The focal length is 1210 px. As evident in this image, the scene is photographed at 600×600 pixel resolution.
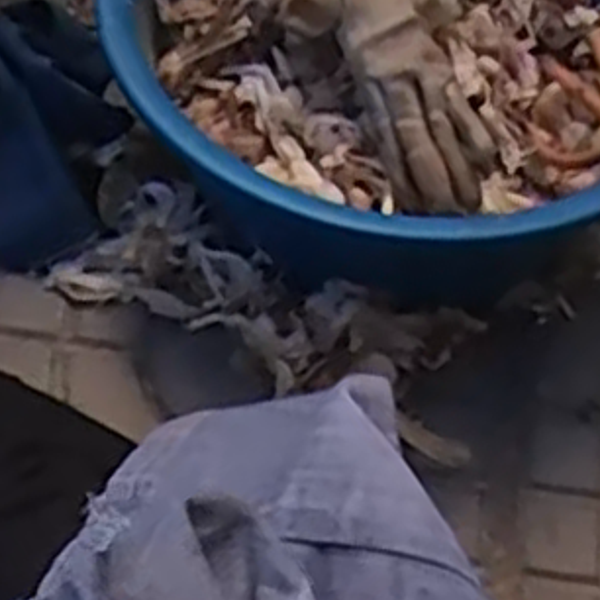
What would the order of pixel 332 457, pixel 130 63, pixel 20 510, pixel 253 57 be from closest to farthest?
pixel 332 457 → pixel 20 510 → pixel 130 63 → pixel 253 57

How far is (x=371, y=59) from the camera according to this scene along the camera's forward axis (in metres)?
0.628

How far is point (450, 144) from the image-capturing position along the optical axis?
0.619m

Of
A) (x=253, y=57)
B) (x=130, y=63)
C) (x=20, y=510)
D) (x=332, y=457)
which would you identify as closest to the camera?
(x=332, y=457)

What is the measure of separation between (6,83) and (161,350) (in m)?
0.170

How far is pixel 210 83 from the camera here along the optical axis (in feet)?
2.240

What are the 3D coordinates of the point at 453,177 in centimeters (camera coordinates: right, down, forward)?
(7.8, -6.2, 61.1)

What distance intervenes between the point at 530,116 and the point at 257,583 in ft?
1.385

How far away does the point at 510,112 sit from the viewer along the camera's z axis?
67.1 cm

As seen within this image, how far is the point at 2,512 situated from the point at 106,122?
306 mm

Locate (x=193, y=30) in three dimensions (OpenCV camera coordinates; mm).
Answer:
(-61, -155, 702)

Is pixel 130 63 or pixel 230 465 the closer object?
pixel 230 465

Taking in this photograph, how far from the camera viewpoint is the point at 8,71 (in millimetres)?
671

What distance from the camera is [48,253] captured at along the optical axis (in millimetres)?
710

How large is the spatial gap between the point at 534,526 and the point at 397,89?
0.241m

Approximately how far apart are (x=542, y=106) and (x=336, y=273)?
0.150 m

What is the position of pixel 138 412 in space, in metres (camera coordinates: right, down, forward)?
(-0.089, 0.062, 0.668)

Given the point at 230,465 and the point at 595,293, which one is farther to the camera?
the point at 595,293

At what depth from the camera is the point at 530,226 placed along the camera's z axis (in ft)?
1.869

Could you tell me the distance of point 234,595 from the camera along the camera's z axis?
0.325 metres

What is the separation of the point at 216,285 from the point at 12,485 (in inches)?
9.48

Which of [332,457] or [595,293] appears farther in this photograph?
[595,293]

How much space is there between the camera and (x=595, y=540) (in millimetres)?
634
